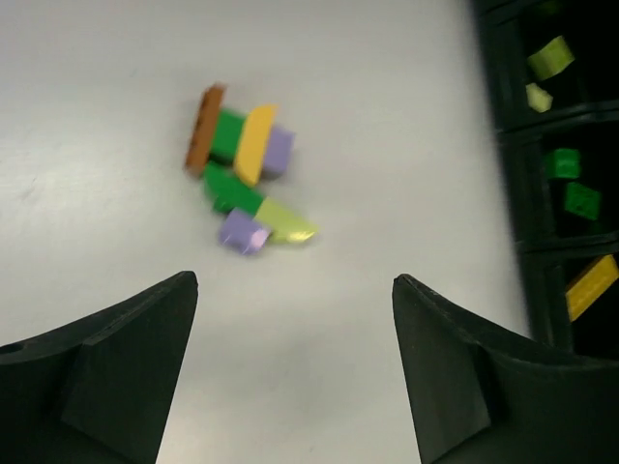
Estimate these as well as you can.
Which direction would be a mistaken instruction for sliding from the lilac brick at pixel (242, 232) over to the attached green brick at pixel (583, 200) in this image, left or right?
Left

If the attached green brick at pixel (583, 200) and the lilac brick at pixel (242, 232) got mixed up and traded places, where would the lilac brick at pixel (242, 232) sit relative to the attached green brick at pixel (583, 200) afterward, left or right?
Right

With two side-by-side cameras at this spot, which would have the smaller pixel offset between views: the lilac brick at pixel (242, 232) or the attached green brick at pixel (583, 200)?
The attached green brick

Would a stick that only spans the distance from the camera to the lilac brick at pixel (242, 232) be long enough to touch the attached green brick at pixel (583, 200) from the camera?
No

